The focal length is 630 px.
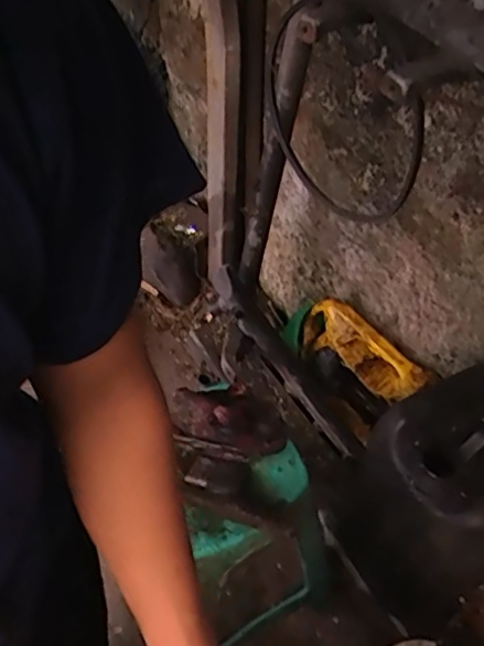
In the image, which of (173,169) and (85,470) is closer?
(173,169)

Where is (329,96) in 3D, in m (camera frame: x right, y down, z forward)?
(0.151, -0.393, 1.073)

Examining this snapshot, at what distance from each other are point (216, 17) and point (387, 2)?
47.6cm

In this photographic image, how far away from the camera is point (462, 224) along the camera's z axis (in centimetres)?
95.8

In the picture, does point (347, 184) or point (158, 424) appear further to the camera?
point (347, 184)

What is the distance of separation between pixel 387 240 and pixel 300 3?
0.437m

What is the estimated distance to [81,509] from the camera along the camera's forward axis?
1.456 feet

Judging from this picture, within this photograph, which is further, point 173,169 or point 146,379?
point 146,379

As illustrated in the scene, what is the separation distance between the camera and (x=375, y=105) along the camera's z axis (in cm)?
96.2

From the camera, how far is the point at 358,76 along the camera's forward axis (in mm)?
976

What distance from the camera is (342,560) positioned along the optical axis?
1.169 meters

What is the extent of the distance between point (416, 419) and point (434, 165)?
0.376 metres

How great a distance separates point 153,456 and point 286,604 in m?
0.865

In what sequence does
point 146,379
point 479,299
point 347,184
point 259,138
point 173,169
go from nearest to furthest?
point 173,169, point 146,379, point 479,299, point 347,184, point 259,138

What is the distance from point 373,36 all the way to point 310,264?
1.785ft

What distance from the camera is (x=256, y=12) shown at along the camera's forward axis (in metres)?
1.120

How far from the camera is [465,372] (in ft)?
3.436

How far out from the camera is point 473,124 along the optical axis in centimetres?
82.6

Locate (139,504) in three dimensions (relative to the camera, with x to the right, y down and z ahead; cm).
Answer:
(-7.1, 12.5, 44.3)

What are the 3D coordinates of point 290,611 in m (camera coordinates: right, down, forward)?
(0.088, 0.524, 1.184)

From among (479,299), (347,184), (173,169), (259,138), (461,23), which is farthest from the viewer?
(259,138)

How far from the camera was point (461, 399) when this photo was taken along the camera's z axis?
100.2 centimetres

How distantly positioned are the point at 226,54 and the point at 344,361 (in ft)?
2.055
